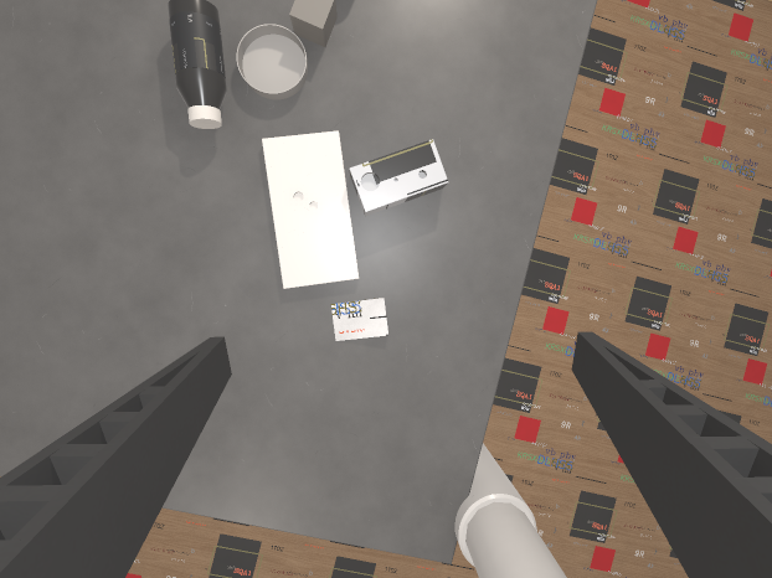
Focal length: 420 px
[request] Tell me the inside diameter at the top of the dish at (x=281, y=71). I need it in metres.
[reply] 0.069
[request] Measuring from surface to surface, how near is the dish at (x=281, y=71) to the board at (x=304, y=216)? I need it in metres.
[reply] 0.042
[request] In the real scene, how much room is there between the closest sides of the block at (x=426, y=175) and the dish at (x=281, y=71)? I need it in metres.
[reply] 0.103
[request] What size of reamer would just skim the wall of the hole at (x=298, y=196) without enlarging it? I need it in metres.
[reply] 0.010
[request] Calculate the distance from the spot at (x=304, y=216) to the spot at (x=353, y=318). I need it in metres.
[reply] 0.121
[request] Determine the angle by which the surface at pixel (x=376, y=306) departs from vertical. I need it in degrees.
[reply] 80
